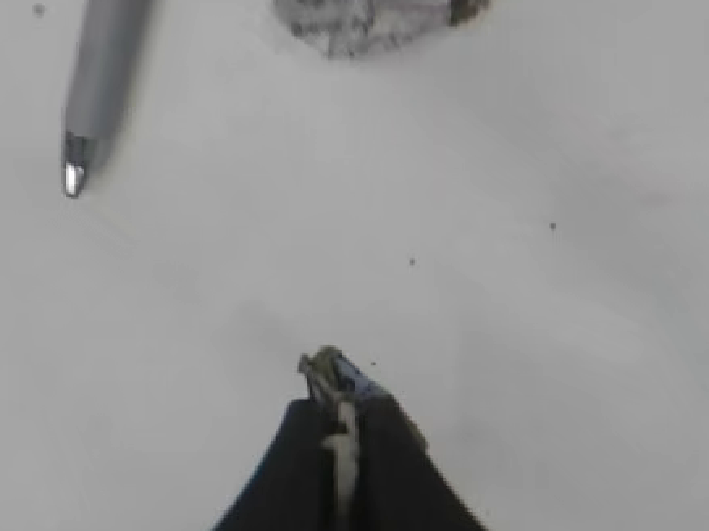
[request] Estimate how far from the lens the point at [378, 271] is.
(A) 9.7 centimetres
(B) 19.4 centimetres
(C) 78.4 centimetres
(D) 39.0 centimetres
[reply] (B) 19.4 centimetres
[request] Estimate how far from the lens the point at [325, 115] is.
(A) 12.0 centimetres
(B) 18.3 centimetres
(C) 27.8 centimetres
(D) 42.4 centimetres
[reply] (B) 18.3 centimetres
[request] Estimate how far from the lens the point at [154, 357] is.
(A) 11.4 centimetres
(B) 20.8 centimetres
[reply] (B) 20.8 centimetres
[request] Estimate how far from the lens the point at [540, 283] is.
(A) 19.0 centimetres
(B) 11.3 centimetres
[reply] (A) 19.0 centimetres
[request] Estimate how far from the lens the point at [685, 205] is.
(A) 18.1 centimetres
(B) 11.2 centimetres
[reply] (A) 18.1 centimetres
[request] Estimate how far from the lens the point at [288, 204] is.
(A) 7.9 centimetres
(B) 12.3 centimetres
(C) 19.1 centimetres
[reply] (C) 19.1 centimetres
